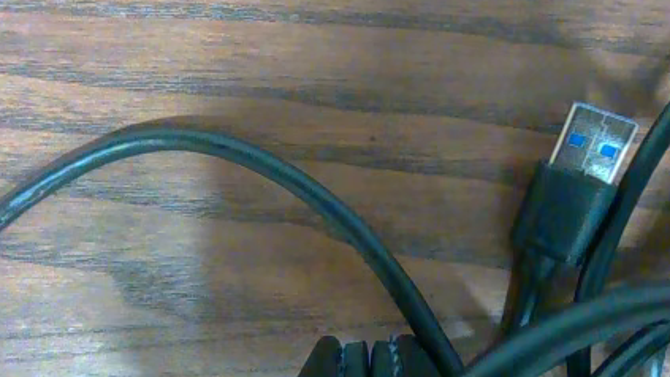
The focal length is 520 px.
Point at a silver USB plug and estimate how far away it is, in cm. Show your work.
Location: (599, 132)
Edges: (563, 131), (625, 156)
Apparent size = sqrt((625 - 563)^2 + (156 - 131)^2) = 67 px
True size: about 1.3 cm
Depth = focal length * true size / apparent size = 520 * 1.3 / 67 = 10.1 cm
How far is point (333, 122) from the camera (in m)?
0.106
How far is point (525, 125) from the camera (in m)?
0.108
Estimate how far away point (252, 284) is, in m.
0.107
